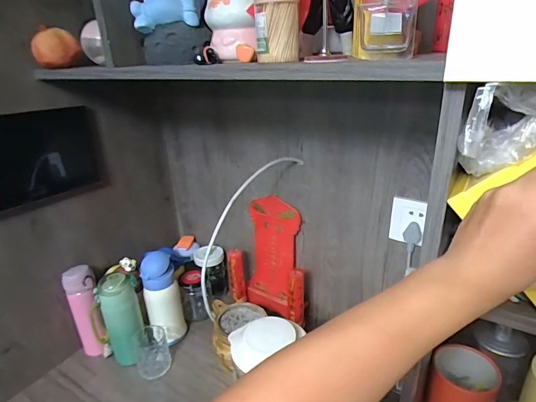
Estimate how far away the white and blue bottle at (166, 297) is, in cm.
81.2
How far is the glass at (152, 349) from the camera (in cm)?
78.9
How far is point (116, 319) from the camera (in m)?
0.734
